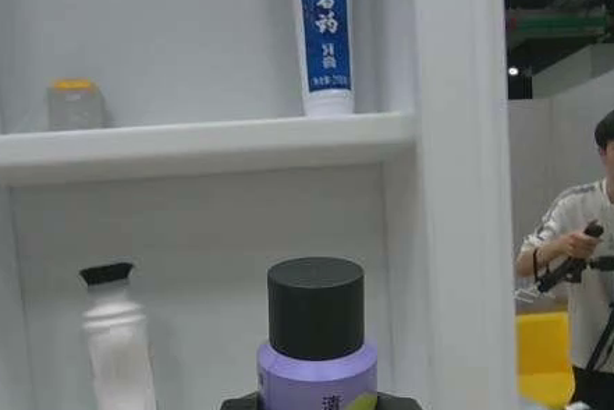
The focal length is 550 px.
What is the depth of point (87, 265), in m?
0.389
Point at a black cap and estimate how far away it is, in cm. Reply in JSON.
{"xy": [107, 274], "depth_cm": 32.7}
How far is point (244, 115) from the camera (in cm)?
38.8
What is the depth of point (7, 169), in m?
0.301
